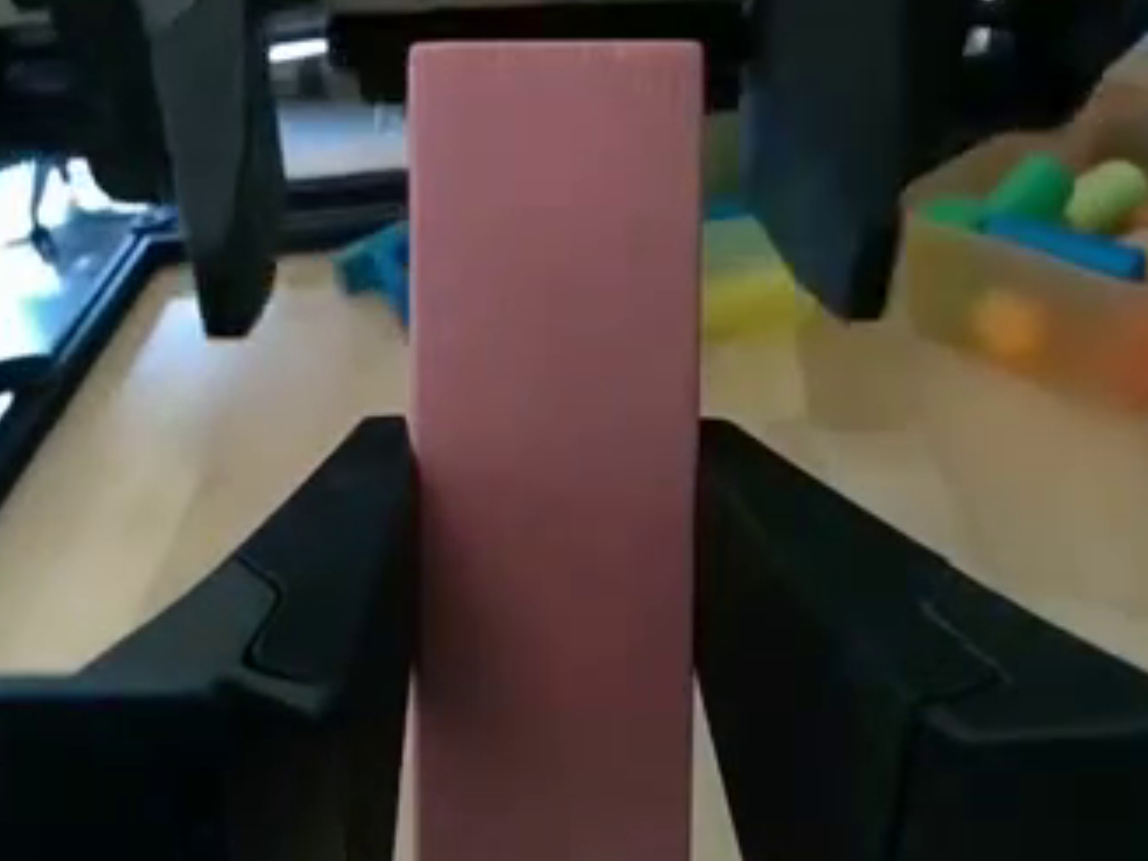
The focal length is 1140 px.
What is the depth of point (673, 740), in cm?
9.4
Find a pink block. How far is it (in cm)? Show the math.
Location: (554, 124)
Endpoints: (421, 472), (691, 472)
Size in the image = 691 − 421 = 270 px
Actual size ≈ 2.3 cm
Distance = focal length × actual size / size in the image = 1140 × 2.3 / 270 = 9.7 cm
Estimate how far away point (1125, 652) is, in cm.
36.7
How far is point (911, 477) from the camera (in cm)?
45.3
